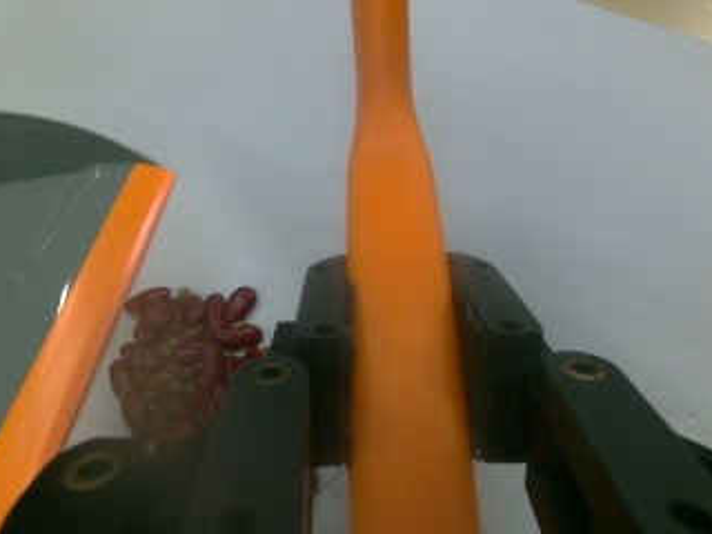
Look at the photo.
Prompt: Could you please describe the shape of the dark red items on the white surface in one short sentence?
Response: They are small, rounded and elongated, like kidney beans.

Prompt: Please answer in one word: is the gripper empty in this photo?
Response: No

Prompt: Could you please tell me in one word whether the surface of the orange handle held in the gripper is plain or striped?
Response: Plain

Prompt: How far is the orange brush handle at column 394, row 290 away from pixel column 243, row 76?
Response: 20.3 cm

